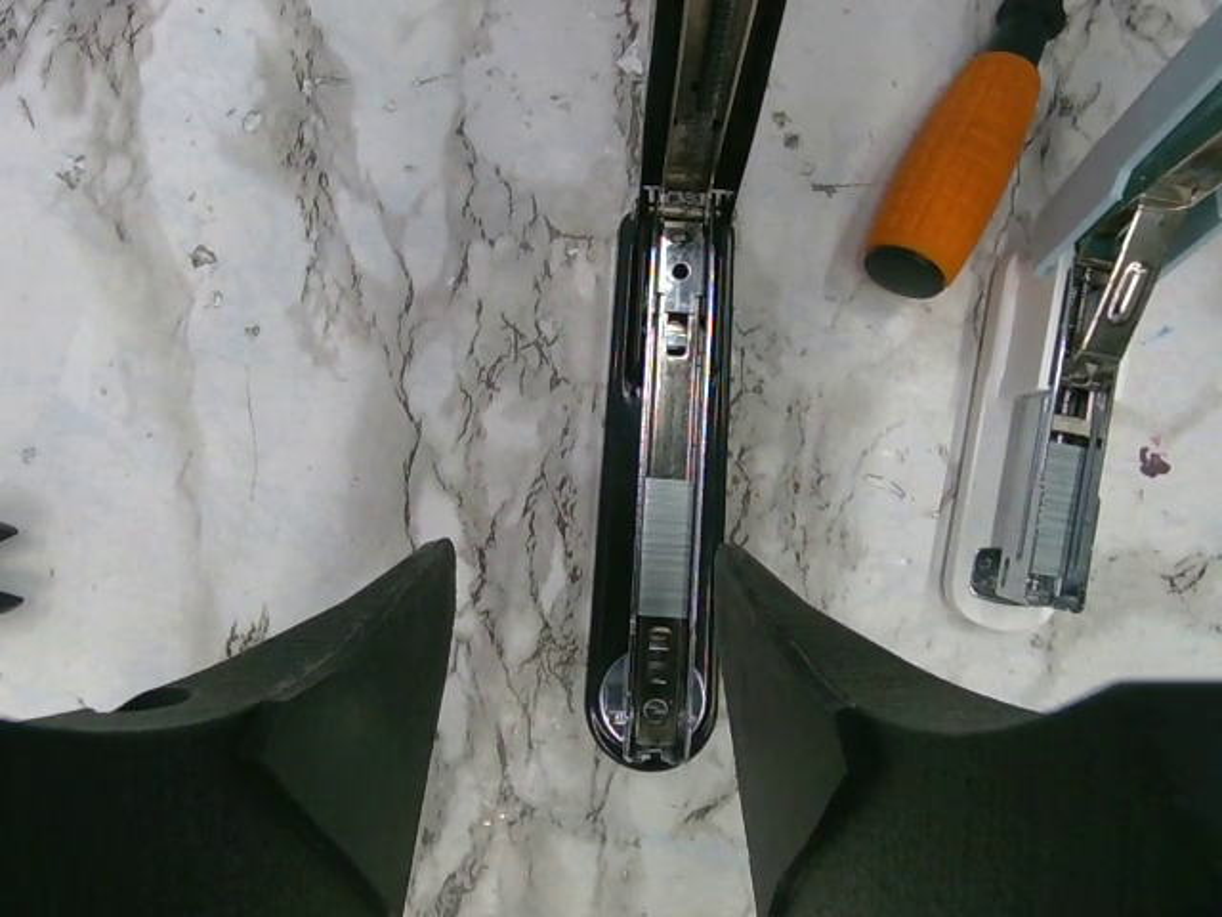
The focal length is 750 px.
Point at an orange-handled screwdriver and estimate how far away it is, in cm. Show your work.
Position in the image: (961, 161)
Endpoints: (926, 121), (1015, 165)
Size in the image = sqrt((1015 - 926)**2 + (165 - 121)**2) = 99 px
Actual size ~ 2.5 cm
Depth = focal length * actual size / size in the image = 750 * 2.5 / 99 = 18.9 cm
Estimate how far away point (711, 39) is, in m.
0.135
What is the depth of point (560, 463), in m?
0.211
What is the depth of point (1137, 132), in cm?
15.6
